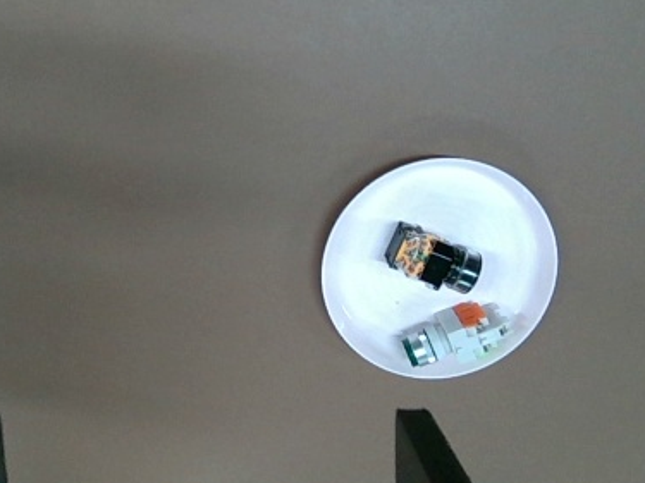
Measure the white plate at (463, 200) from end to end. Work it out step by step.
True size ≈ 18.4 cm
Opposite edges: (322, 268), (556, 268)
Size in pixels = 556 − 322 = 234 px
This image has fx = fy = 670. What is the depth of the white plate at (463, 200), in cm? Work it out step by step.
Depth = focal length × true size / size in pixels = 670 × 18.4 / 234 = 52.7 cm
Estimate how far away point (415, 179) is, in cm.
51.1
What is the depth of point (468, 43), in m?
0.49
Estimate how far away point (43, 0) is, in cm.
49.0
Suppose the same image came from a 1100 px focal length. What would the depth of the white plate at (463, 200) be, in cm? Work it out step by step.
Depth = focal length × true size / size in pixels = 1100 × 18.4 / 234 = 86.5 cm
